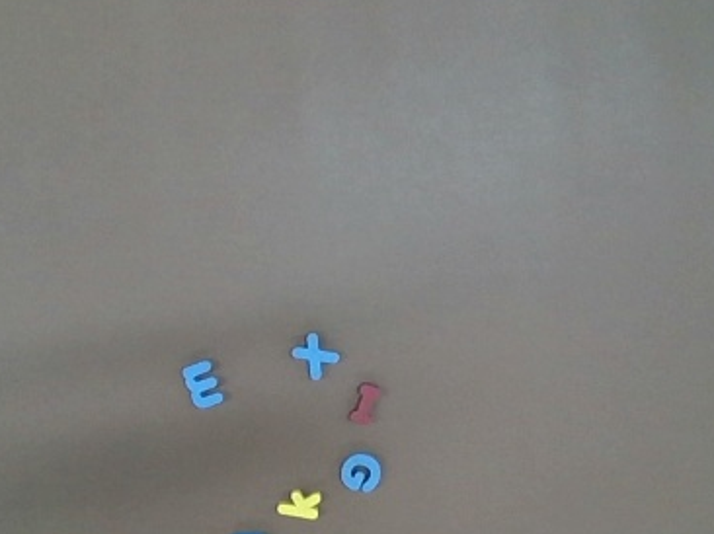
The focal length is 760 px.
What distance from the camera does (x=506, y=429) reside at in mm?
617

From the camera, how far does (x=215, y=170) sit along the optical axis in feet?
1.961

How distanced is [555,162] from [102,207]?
1.185ft

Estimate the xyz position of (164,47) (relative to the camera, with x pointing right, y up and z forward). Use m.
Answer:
(-0.151, 0.172, 0.591)

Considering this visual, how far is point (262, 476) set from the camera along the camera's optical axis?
0.613m

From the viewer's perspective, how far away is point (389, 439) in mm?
614

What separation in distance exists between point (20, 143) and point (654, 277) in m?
0.518

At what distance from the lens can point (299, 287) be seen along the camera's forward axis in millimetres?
605

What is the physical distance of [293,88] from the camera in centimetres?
59.6

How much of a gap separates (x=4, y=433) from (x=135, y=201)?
22.2 centimetres

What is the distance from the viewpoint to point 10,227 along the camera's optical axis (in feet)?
1.953

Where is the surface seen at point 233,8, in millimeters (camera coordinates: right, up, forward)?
(-97, 202, 591)

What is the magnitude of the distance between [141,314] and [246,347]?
0.293 feet

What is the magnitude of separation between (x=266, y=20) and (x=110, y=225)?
0.203 metres

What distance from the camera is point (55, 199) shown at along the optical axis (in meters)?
0.595

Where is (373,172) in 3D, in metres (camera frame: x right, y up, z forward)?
(0.012, 0.074, 0.602)

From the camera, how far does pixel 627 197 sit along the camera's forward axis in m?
0.609

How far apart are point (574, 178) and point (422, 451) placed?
0.250 metres
